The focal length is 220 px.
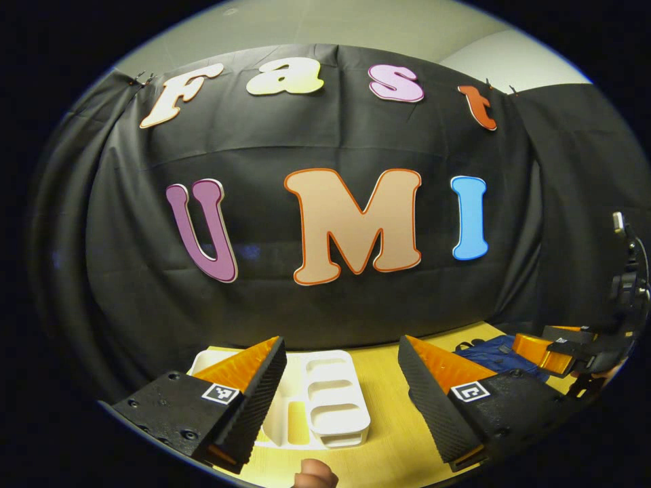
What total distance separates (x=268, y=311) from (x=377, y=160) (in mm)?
544

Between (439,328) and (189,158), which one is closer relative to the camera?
(189,158)

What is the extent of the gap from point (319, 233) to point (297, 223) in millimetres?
61

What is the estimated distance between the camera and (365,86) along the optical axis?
472mm

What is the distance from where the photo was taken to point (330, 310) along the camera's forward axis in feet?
1.85

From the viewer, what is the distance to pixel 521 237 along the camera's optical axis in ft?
1.80

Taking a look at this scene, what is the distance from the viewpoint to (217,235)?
43.4cm

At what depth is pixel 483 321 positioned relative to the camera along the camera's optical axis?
2.163 ft

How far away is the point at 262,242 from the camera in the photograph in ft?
1.68

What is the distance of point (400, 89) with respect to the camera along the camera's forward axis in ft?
1.57

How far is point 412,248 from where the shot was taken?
540 mm

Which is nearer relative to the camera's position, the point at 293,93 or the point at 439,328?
the point at 293,93

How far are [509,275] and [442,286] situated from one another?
325mm

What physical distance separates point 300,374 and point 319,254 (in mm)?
320

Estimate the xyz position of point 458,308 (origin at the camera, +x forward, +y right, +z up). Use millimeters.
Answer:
(607, 448, -249)

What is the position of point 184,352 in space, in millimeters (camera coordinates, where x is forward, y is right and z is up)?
(568, -520, -436)

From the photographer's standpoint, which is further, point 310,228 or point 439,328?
point 439,328
